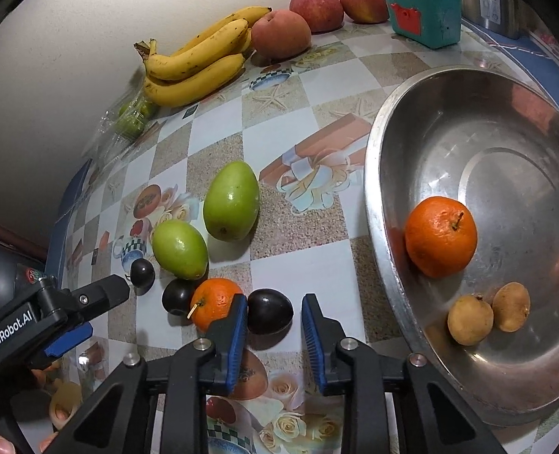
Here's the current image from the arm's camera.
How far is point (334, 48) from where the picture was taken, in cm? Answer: about 20.8 centimetres
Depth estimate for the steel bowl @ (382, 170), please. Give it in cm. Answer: about 10.8 centimetres
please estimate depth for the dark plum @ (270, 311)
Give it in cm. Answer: about 11.6 centimetres
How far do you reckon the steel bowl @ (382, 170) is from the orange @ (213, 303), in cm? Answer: about 11.5 centimetres
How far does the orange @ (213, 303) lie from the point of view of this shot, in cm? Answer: about 12.2 centimetres
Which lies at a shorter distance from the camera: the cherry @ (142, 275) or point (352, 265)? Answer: point (352, 265)
